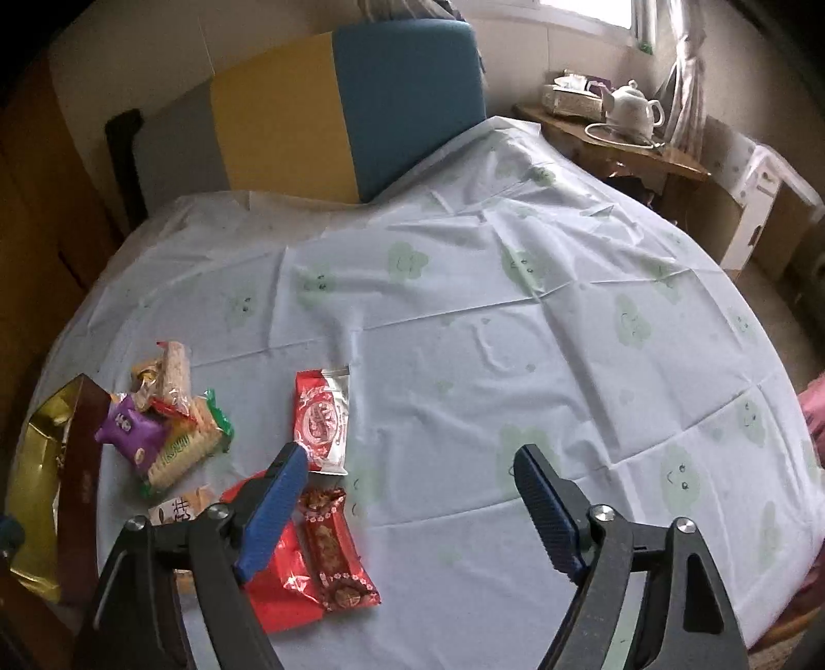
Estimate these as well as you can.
Am I right that the red packet near column 322, row 391 is wider than 2 in? (yes/no) no
Measure the straight-line distance from the white cloth near column 502, row 303 to the red packet near column 322, row 391. Report lengths in inches. Just the number. 6.9
Where along the depth axis is the red packet near column 322, row 391, counting from the camera, in inches? Just the number. 9.3
